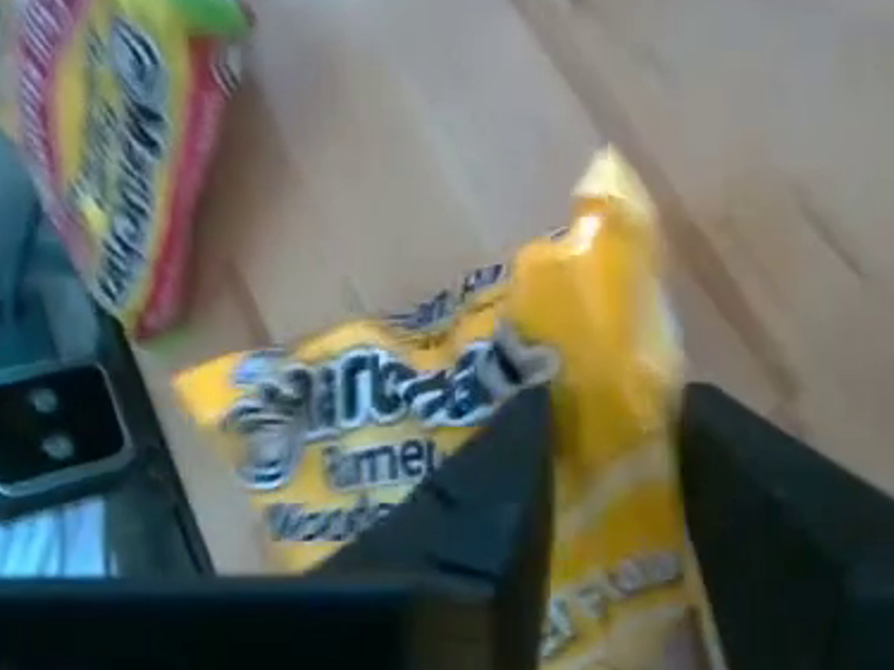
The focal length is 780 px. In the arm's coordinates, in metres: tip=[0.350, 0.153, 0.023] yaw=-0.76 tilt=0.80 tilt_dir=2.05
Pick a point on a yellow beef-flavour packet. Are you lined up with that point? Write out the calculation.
Yellow beef-flavour packet: pixel (337, 413)
Going straight down, the gripper lands at: (623, 415)
Gap right in the image ~ -0.046 m
Gap up in the image ~ -0.005 m
Image right, in the arm's axes = (cos(yaw), sin(yaw)) = (cos(-0.76), sin(-0.76)) = (0.725, -0.689)
Image up, in the arm's axes = (-sin(yaw), cos(yaw)) = (0.689, 0.725)
Move = gap right * image right + gap up * image up = -0.046 * (0.725, -0.689) + (-0.005) * (0.689, 0.725) = (-0.037, 0.028) m
Goal = tip + move = (0.350, 0.153) + (-0.037, 0.028) = (0.313, 0.181) m
Distance to move = sqrt((-0.037)**2 + 0.028**2) = 0.046 m
Lined up (within 0.02 m)? 0.046 >= 0.02, so no
